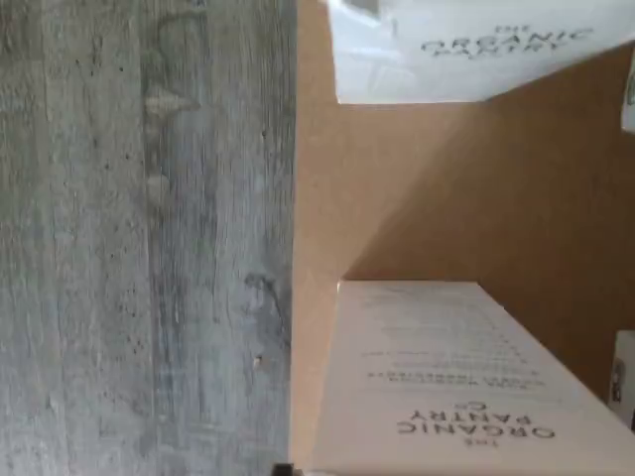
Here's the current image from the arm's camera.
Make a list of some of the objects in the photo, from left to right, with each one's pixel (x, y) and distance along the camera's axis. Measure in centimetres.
white box: [385, 51]; 12.5 cm
white box: [423, 379]; 14.7 cm
brown cardboard sheet: [526, 194]; 27.3 cm

